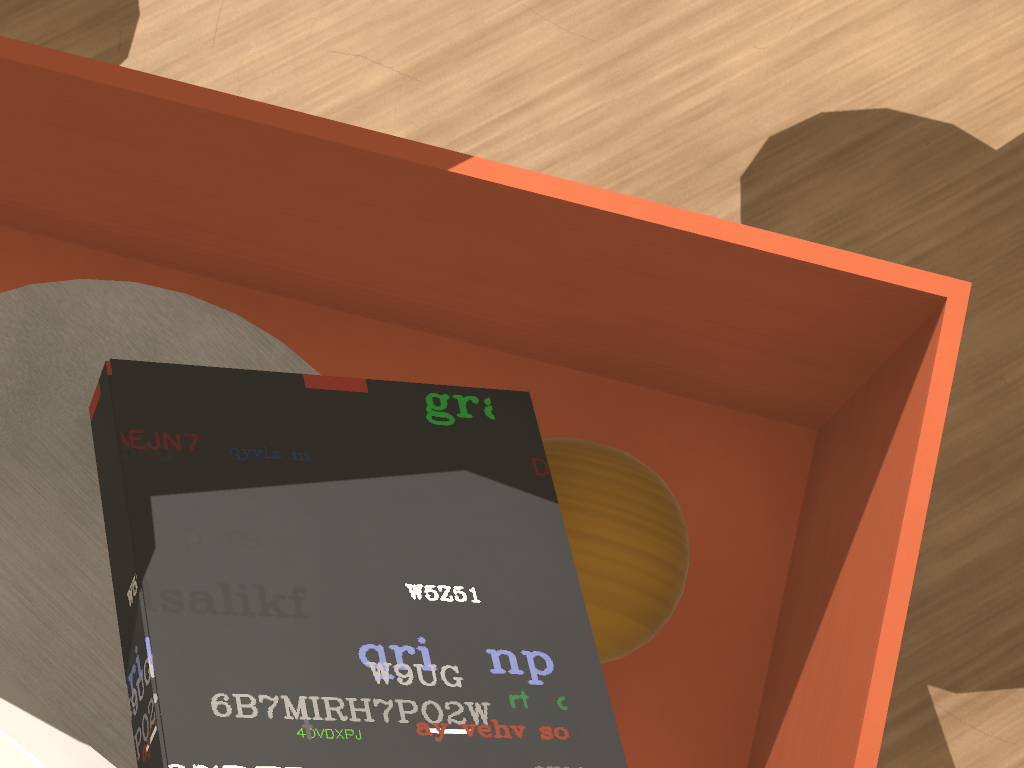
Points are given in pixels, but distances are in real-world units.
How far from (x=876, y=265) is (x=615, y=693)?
0.20 meters

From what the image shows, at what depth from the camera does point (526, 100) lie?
962 mm

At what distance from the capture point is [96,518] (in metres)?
0.85

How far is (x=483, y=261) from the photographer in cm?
84.7

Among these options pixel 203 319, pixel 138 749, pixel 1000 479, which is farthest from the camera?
pixel 1000 479

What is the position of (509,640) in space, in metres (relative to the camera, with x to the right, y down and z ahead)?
(-0.001, 0.070, 0.793)

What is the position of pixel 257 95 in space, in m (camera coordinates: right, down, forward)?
(-0.083, -0.094, 0.952)

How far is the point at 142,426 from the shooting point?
800 mm

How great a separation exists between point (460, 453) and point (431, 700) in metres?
0.09

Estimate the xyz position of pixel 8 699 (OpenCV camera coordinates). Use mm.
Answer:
(-130, 81, 749)

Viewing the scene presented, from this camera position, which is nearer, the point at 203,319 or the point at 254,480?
the point at 254,480

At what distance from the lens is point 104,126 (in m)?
0.81

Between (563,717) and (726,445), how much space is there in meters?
0.18

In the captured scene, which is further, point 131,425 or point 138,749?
point 131,425

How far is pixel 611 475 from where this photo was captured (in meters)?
0.86

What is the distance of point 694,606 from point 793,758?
0.318ft

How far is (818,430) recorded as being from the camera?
3.087 ft

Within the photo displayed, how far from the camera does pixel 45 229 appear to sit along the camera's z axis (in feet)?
3.02

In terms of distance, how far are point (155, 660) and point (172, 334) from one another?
0.482 feet

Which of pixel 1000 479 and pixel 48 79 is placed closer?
pixel 48 79

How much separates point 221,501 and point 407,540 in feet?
0.17

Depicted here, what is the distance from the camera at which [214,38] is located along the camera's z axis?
3.133 ft

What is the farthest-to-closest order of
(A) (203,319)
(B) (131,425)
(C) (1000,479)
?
(C) (1000,479), (A) (203,319), (B) (131,425)
